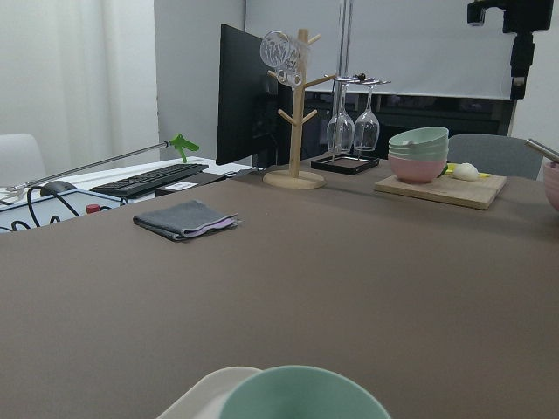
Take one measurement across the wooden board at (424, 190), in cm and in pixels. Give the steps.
Real span ~ 25.8 cm
Edges: (378, 190), (498, 192)
Span in the image = sqrt((498 - 378)**2 + (192 - 190)**2) = 120 px
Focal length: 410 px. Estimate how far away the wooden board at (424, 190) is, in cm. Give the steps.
Distance from the camera = focal length * real span / span in the image = 410 * 25.8 / 120 = 88.2 cm
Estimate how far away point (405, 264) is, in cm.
54.4
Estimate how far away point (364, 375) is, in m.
0.328
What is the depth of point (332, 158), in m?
1.195
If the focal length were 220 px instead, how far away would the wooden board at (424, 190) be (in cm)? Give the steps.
Distance from the camera = focal length * real span / span in the image = 220 * 25.8 / 120 = 47.3 cm
